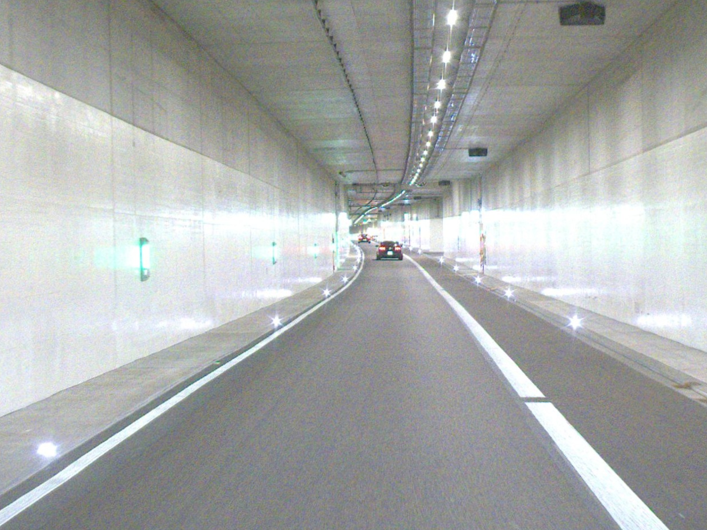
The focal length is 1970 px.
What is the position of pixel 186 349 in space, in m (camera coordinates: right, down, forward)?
(-2.35, 1.17, 27.76)

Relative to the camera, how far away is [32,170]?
17705 millimetres

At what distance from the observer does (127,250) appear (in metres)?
23.3

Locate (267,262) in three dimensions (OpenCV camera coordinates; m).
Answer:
(-1.89, -0.06, 43.24)

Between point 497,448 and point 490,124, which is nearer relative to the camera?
point 497,448

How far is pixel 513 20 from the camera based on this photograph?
30664mm

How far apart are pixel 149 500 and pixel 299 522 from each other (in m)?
1.27

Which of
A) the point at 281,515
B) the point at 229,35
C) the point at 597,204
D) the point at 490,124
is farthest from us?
the point at 490,124

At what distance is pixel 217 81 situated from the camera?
33.6 metres

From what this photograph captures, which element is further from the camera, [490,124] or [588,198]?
[490,124]

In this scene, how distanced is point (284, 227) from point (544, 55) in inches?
555

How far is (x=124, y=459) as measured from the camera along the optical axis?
14039 mm

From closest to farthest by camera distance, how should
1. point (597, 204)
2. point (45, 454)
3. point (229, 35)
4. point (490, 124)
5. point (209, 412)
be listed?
1. point (45, 454)
2. point (209, 412)
3. point (229, 35)
4. point (597, 204)
5. point (490, 124)

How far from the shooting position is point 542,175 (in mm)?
66100

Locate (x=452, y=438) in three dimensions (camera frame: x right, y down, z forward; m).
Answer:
(0.79, 1.38, 15.74)

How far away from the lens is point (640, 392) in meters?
20.6

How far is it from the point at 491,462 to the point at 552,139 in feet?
158

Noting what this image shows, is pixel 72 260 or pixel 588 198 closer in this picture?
pixel 72 260

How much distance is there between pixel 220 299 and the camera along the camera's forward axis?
110ft

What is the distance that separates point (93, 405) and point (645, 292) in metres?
19.5

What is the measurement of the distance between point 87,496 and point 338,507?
5.19 feet

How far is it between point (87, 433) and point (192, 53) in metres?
15.2

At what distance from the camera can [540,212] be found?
67752 millimetres
